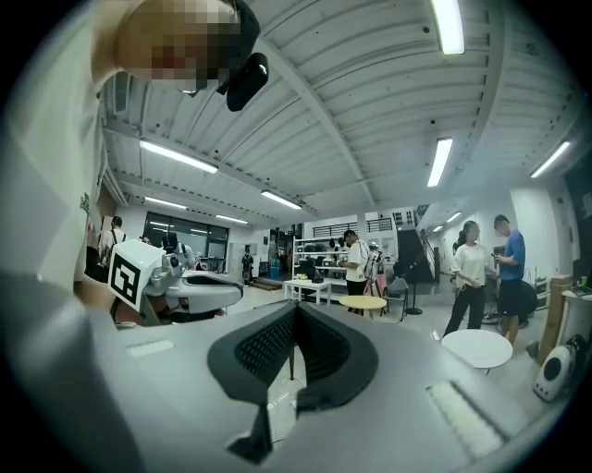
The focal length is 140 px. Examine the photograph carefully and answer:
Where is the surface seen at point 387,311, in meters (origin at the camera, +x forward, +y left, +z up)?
(2.638, -2.007, -1.772)

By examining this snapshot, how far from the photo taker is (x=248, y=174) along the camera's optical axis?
104.09 inches

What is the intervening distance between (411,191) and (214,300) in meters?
4.159

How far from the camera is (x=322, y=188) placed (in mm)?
3224

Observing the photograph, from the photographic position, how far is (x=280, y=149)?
197.5 cm

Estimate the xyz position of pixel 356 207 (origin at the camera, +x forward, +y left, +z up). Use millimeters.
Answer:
(4018, -1743, 815)

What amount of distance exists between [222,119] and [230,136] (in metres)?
0.306

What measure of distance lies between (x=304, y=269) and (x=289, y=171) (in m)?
2.511

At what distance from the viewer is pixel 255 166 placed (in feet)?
7.915

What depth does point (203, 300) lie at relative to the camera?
15.5 centimetres

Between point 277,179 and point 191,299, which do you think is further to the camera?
point 277,179

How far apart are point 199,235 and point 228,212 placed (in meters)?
1.985

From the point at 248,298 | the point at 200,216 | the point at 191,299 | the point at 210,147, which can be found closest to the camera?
the point at 191,299

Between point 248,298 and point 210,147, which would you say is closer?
point 210,147

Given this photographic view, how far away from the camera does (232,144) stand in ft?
5.942

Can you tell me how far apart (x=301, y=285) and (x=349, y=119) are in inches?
107.96

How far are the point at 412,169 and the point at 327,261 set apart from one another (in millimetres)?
2979

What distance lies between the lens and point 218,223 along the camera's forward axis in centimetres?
518.9

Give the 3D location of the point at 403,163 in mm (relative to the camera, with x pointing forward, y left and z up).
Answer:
(1996, -1869, 1257)

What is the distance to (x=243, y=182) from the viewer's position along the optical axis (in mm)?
2607

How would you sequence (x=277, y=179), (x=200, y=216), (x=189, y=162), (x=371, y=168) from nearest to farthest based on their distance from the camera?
(x=189, y=162) → (x=371, y=168) → (x=277, y=179) → (x=200, y=216)

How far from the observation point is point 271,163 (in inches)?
91.21

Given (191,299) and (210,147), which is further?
(210,147)
